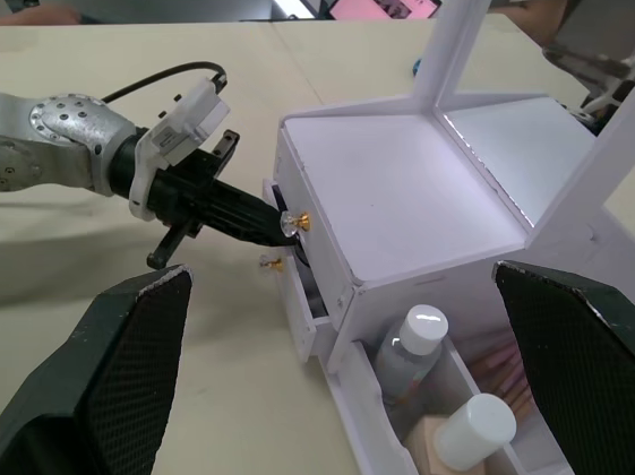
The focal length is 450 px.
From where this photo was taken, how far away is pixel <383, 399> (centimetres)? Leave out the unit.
29.8
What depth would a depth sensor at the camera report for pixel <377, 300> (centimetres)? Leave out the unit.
26.2
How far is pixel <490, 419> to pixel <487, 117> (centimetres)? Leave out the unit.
24.0
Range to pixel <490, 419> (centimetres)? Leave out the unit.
22.1
